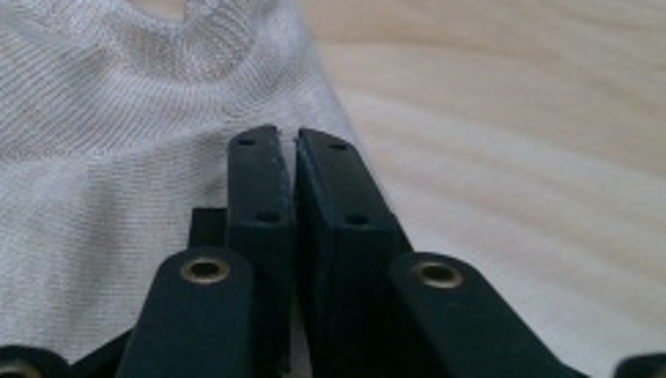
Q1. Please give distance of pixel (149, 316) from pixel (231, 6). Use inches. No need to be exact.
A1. Around 3 inches, point to point.

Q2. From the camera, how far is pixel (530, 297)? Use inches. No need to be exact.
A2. Depth: 5 inches.

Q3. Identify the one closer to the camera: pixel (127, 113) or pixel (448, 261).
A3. Closer: pixel (448, 261)

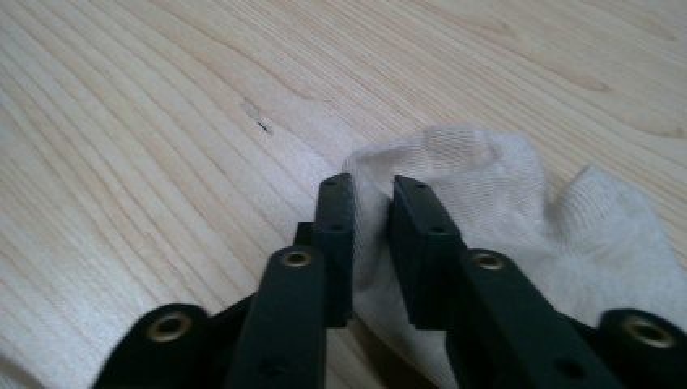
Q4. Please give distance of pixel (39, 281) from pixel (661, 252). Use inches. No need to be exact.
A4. Around 7 inches, point to point.

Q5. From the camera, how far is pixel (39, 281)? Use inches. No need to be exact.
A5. Depth: 4 inches.

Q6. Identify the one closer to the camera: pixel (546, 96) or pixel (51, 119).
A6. Closer: pixel (51, 119)

